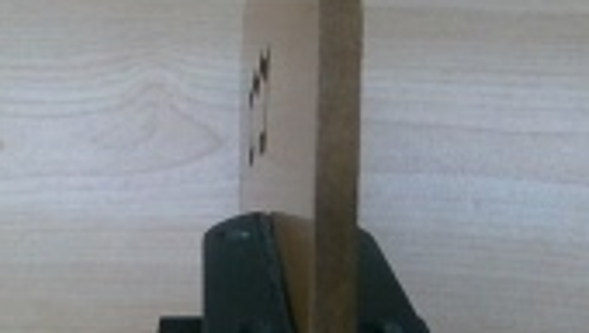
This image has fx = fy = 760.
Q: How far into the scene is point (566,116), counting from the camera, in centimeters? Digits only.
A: 21.0
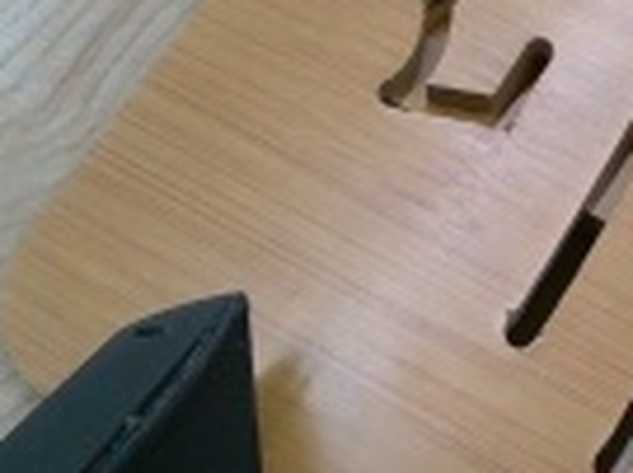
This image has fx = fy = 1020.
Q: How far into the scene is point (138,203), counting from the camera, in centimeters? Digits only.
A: 11.4
